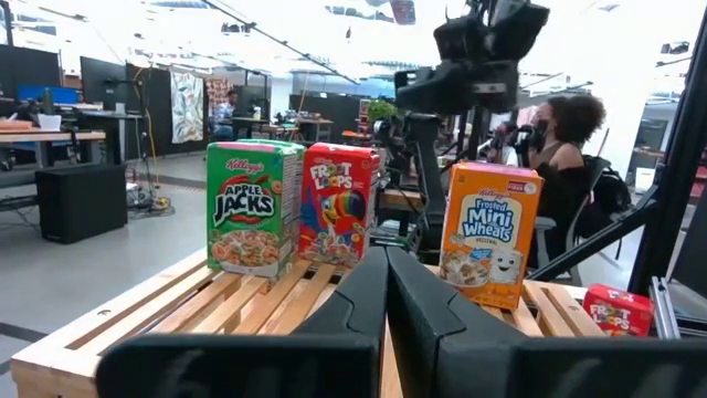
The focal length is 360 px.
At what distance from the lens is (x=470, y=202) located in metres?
0.311

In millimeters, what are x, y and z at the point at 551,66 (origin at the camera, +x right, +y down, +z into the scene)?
(2352, -1623, 4263)

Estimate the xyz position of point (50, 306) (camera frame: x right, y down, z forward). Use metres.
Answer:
(-1.713, 0.586, 1.984)

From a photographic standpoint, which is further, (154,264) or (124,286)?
(154,264)

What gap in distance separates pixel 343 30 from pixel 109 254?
12.363 feet

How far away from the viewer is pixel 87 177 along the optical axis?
2855 millimetres

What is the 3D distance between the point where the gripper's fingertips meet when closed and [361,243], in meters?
0.272

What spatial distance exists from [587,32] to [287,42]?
3.624 meters

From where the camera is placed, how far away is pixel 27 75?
132.67 inches

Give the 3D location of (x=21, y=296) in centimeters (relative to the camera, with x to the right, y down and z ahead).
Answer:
(-194.2, 55.0, 205.9)

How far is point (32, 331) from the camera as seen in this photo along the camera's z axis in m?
1.779

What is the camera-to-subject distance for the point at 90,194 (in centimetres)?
288.3

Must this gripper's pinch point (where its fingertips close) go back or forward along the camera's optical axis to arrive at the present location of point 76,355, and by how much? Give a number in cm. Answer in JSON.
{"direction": "forward", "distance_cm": 11.3}

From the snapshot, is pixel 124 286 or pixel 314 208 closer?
pixel 314 208

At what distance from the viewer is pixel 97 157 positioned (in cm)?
351.2

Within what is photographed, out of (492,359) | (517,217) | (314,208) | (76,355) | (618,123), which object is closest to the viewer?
(492,359)

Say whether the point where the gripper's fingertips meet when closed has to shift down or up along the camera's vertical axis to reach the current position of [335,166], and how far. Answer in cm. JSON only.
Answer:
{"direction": "up", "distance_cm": 5.6}

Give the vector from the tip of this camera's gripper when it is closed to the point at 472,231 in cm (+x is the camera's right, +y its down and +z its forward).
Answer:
(9.2, 0.7, 20.5)

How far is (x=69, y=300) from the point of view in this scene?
80.98 inches

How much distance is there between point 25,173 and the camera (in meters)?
2.888

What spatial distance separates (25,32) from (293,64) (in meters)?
2.939

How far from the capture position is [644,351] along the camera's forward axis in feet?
0.116

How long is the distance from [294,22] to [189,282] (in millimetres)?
5104

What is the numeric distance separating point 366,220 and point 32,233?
3.744 m

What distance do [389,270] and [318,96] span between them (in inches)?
196.67

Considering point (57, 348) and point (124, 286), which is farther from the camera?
point (124, 286)

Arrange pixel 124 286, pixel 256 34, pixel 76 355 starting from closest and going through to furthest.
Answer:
pixel 76 355
pixel 124 286
pixel 256 34
